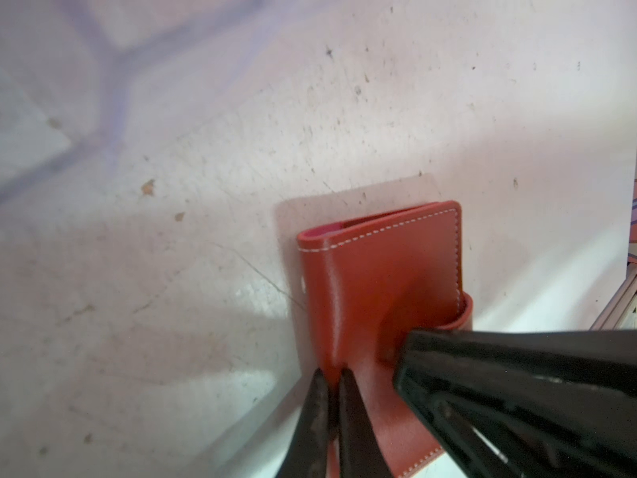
- What's the camera depth reading for the point at (x=205, y=140), in cm? Round it. Leave out the unit.
= 7
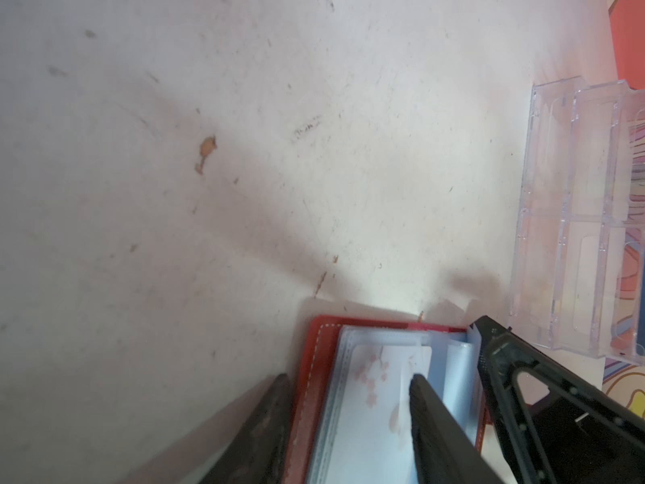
- What's the camera depth reading for the point at (x=608, y=128), in cm? Round it. Leave out the unit.
= 19
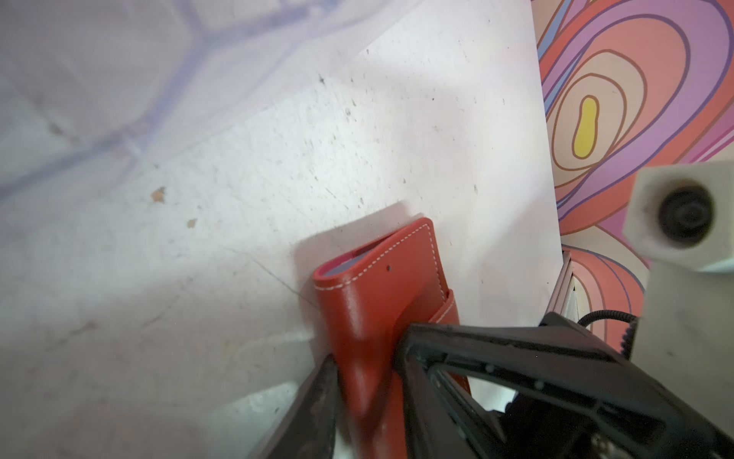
- What's the camera depth reading for the point at (x=249, y=228), in cm? Round it. Leave out the unit.
= 8
